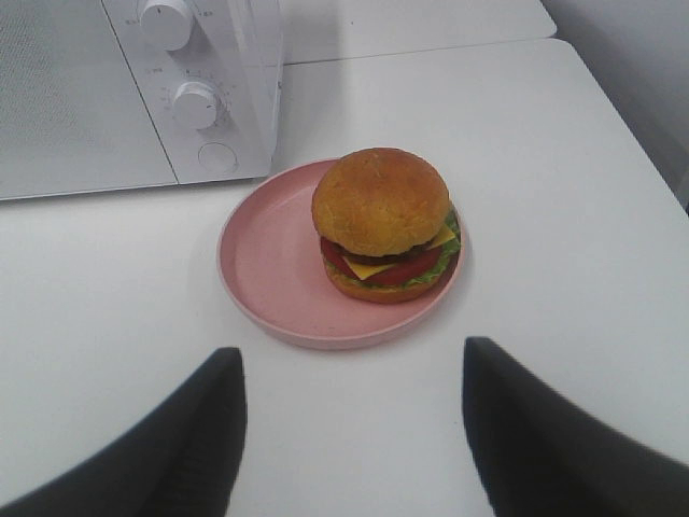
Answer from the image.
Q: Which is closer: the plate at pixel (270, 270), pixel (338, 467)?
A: pixel (338, 467)
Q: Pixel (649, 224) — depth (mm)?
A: about 471 millimeters
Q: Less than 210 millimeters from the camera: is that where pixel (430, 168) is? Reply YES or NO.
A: NO
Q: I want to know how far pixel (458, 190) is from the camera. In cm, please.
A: about 52.4 centimeters
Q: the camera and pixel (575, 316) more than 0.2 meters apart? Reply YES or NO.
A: YES
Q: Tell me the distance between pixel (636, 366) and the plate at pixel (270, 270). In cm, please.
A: about 28.5 centimeters
